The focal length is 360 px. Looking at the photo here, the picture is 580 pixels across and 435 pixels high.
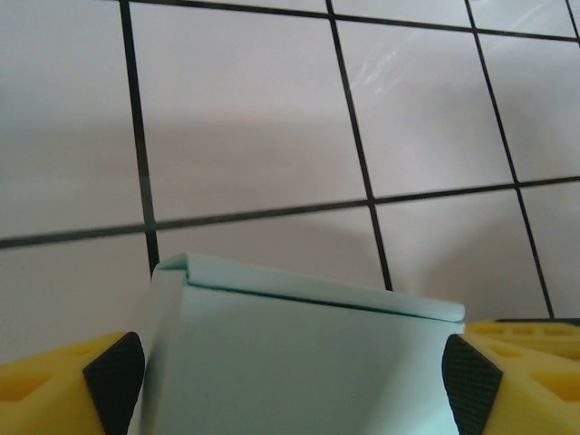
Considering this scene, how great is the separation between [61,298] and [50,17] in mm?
109

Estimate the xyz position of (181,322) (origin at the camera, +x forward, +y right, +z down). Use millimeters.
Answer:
(79, -24, 23)

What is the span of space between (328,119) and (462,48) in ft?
0.358

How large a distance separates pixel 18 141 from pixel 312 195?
0.115 meters

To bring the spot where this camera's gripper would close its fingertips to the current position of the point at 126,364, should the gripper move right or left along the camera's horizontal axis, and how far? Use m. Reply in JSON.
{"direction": "left", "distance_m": 0.040}

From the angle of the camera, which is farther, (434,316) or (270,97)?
(270,97)

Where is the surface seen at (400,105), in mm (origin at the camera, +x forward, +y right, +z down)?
(189, 59, -60)

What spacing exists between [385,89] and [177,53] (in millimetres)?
105

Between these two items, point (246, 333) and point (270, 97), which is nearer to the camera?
point (246, 333)

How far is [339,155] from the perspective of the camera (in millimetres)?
171

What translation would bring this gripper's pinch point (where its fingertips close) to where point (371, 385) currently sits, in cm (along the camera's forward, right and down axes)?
(0.8, 2.2, 1.3)

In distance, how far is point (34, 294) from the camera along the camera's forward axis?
121mm

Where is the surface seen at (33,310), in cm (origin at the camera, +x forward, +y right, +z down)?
(12.0, -8.6, 3.1)

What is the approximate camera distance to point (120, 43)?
0.483 ft

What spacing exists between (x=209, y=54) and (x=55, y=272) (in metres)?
0.109

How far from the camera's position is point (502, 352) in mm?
78

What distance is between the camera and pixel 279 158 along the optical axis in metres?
0.161

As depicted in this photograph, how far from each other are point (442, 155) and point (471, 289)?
0.072 meters

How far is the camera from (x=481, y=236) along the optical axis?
0.191 meters

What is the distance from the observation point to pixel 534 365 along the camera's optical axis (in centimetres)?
7.1

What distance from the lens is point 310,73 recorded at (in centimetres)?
17.5

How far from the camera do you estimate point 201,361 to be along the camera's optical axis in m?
0.081

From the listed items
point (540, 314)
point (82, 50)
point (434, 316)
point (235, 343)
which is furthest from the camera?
point (540, 314)

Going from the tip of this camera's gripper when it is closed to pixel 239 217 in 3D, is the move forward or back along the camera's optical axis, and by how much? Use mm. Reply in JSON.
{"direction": "forward", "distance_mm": 56}

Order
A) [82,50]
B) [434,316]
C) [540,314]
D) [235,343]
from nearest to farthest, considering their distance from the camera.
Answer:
1. [235,343]
2. [434,316]
3. [82,50]
4. [540,314]

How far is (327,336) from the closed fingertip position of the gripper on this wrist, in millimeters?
10

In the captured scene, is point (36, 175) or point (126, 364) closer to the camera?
point (126, 364)
